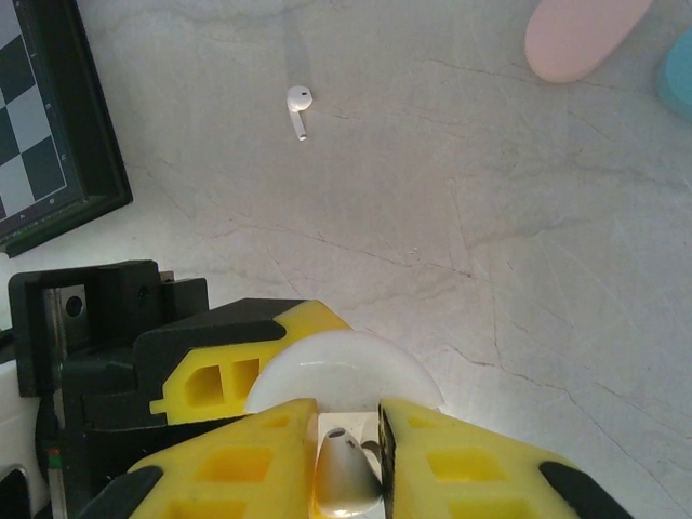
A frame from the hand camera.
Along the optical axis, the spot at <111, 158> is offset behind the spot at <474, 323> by 8.5 centimetres.
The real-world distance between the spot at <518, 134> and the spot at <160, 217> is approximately 26.6 centimetres.
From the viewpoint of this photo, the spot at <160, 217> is 33.8 centimetres away.
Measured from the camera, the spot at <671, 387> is 21.9 centimetres away.
